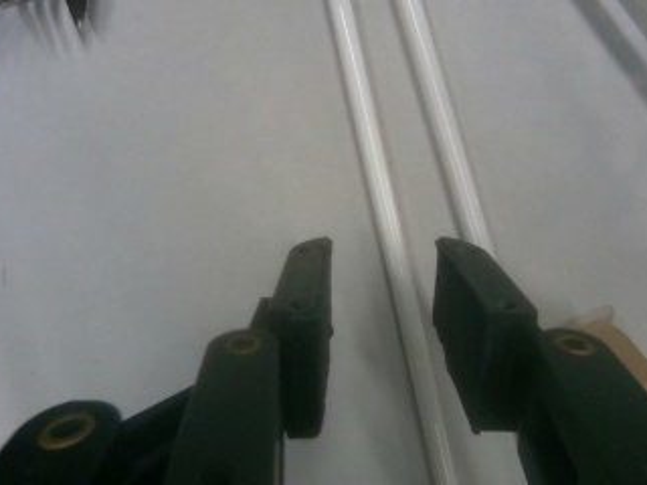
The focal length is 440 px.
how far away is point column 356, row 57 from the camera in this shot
14.1 centimetres
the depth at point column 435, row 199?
12.9 centimetres
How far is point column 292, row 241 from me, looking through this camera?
13.0 centimetres
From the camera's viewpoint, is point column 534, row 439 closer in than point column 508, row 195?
yes
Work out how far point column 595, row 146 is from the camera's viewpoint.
12.9 centimetres
